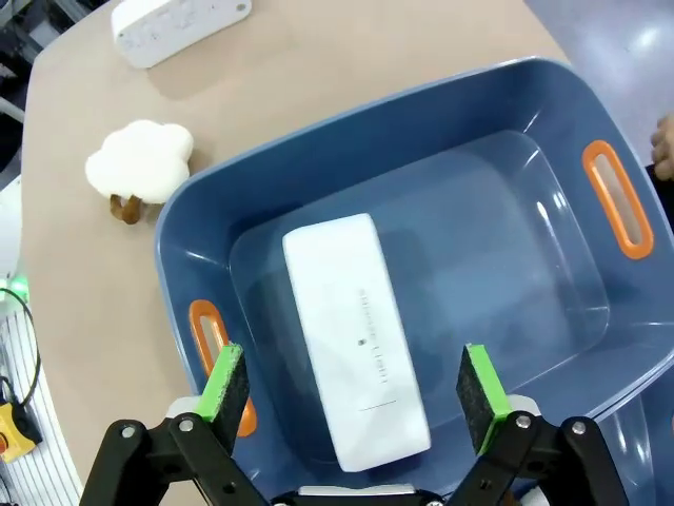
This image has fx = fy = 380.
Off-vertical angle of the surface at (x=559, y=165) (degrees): 7
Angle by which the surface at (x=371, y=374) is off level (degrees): 1
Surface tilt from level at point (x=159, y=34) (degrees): 87
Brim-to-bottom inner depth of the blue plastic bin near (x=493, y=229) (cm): 8.7
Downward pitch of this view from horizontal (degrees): 77
